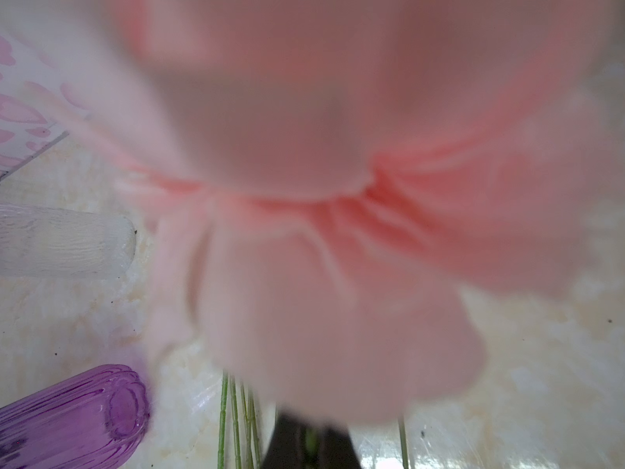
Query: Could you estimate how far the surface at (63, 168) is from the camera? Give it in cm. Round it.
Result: 46cm
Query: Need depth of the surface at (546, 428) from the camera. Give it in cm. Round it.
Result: 18cm
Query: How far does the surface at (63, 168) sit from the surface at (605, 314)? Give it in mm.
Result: 717mm
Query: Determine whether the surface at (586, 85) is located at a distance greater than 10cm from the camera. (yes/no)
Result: Yes
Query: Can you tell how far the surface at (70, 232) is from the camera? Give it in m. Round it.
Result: 0.29m
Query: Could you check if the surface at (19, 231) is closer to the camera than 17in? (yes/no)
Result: Yes
